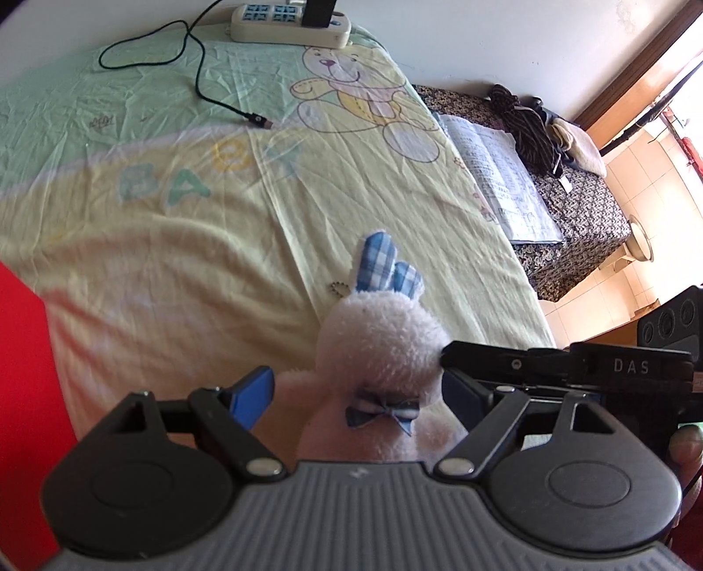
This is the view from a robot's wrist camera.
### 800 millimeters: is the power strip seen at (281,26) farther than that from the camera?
No

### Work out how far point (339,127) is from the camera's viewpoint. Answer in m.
0.299

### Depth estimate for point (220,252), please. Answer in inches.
8.3

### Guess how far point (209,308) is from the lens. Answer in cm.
19.5

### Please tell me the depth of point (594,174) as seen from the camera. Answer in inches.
32.0

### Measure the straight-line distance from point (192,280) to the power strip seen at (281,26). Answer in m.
0.355

